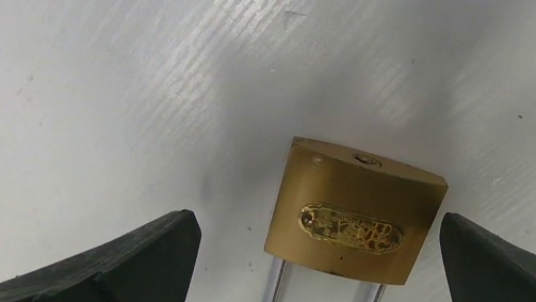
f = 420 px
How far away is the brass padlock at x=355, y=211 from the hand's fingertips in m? ~0.014 metres
